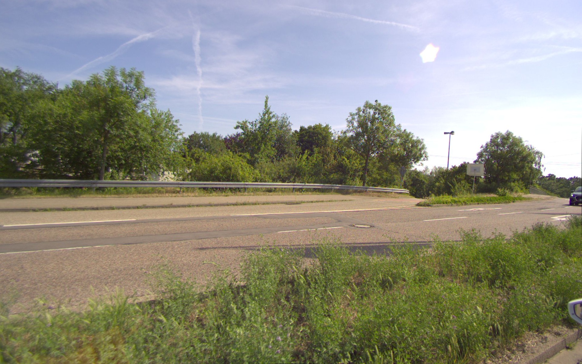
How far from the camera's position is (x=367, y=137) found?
2543 centimetres

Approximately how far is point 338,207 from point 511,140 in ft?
110

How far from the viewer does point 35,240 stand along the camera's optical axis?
18.6 ft

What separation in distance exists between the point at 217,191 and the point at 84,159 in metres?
8.95

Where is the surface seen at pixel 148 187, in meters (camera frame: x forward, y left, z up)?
(15.86, 7.71, -0.17)

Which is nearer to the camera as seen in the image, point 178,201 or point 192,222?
point 192,222

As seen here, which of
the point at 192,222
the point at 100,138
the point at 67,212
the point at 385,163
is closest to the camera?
the point at 192,222

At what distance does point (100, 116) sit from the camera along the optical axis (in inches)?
547

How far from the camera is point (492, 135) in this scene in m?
38.3

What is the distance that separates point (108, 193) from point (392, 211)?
13372 mm

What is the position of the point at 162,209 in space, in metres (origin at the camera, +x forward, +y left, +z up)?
(11.30, 4.94, -0.91)

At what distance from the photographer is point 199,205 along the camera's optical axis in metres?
12.8

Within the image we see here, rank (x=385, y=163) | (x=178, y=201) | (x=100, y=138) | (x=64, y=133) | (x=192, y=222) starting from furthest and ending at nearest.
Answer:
1. (x=385, y=163)
2. (x=64, y=133)
3. (x=100, y=138)
4. (x=178, y=201)
5. (x=192, y=222)

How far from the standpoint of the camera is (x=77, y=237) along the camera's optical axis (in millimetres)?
5869

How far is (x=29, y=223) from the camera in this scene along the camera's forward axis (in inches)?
296

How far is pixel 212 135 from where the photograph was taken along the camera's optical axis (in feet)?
124

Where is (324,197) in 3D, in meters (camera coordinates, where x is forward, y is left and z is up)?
(18.87, -2.00, -0.79)

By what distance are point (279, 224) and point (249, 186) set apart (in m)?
11.4

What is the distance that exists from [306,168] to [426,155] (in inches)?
704

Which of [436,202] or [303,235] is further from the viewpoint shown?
[436,202]

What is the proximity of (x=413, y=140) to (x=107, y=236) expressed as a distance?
35214mm

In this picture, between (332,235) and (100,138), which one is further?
(100,138)

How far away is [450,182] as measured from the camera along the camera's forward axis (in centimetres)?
4650
